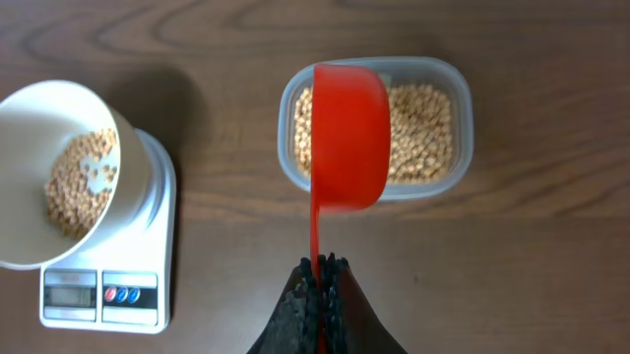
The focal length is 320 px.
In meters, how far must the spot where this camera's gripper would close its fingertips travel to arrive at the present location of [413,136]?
0.216

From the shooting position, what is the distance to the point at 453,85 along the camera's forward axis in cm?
26.5

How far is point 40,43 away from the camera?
438mm

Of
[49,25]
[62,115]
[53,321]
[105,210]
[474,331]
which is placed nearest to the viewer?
[105,210]

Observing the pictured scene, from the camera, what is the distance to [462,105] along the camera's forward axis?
260 millimetres

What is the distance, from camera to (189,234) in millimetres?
353

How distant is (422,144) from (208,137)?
0.775ft

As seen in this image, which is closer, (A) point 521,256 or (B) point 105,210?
(B) point 105,210

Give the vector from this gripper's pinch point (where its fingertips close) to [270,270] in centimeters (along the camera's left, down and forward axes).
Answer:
(4.3, 6.5, 23.7)

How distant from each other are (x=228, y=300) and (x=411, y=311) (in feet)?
0.606

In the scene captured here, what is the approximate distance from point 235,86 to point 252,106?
0.035 meters

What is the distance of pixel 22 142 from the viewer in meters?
0.322

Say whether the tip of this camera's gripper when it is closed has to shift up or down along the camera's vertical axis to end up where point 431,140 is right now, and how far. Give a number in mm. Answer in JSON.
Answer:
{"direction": "up", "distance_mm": 65}

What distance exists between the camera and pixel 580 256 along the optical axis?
11.33 inches

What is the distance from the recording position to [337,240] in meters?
0.326

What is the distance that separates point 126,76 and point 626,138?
55.3 centimetres

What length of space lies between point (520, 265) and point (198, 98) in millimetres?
383

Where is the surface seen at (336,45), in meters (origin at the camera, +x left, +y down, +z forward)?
(-0.028, -0.148, 0.364)

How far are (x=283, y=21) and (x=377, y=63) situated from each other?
0.165 metres

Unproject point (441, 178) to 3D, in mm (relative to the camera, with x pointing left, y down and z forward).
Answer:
(-103, 3, 255)

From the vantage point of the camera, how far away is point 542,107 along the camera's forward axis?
317 millimetres

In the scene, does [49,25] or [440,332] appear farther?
[49,25]

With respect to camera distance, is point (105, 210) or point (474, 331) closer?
point (105, 210)

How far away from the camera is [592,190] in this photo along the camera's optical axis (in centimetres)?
29.7

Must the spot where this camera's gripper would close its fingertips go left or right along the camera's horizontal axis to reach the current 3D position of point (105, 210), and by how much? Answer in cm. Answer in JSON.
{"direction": "left", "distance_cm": 16.7}

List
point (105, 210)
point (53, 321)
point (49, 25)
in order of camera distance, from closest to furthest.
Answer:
point (105, 210), point (53, 321), point (49, 25)

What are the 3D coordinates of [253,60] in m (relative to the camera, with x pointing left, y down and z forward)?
(0.069, -0.136, 0.378)
